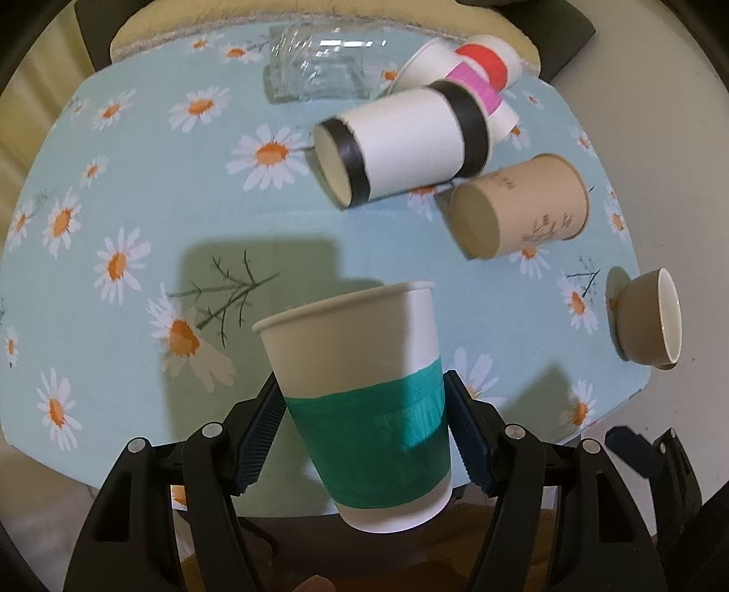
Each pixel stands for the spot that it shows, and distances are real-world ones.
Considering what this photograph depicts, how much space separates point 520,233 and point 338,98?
0.18 meters

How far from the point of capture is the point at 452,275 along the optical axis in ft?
0.59

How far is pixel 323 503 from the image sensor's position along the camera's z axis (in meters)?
0.14

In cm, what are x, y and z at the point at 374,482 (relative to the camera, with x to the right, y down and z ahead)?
(0.3, 6.0, 8.2)

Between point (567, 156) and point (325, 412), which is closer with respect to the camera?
point (325, 412)

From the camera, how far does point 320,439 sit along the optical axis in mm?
85

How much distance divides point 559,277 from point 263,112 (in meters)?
0.28

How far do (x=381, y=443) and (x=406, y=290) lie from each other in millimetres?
48

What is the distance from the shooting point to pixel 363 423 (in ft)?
0.26

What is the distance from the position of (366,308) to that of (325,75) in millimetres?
197

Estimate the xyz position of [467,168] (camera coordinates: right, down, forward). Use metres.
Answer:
(0.062, -0.084, 0.151)

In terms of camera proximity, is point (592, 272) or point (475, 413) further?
point (592, 272)

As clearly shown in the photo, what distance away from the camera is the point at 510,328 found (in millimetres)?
183

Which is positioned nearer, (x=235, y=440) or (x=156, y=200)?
(x=235, y=440)

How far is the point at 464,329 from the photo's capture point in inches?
6.90

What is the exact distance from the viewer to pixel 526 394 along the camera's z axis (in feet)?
0.58

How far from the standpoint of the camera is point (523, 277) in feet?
0.64
